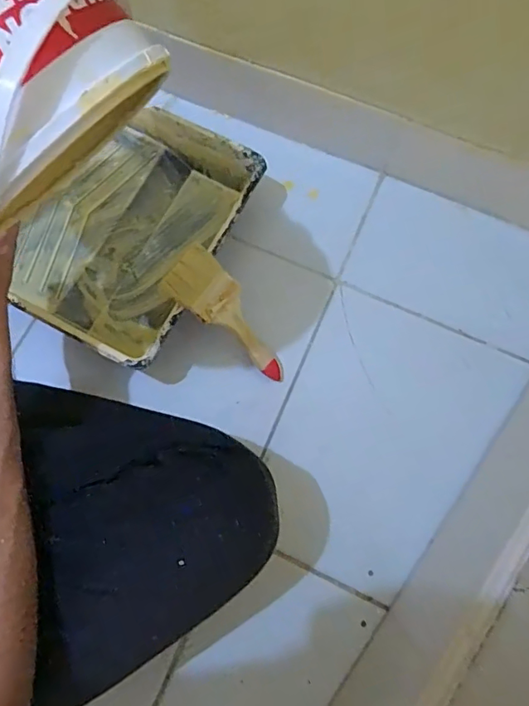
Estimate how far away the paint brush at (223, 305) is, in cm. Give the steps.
Edges: (162, 279), (282, 380)
Actual size across the line of sight ~ 16.5 cm
Size in the image = sqrt((282 - 162)**2 + (380 - 279)**2) = 157 px
Focal length ~ 520 px
Depth = focal length * actual size / size in the image = 520 * 16.5 / 157 = 54.6 cm
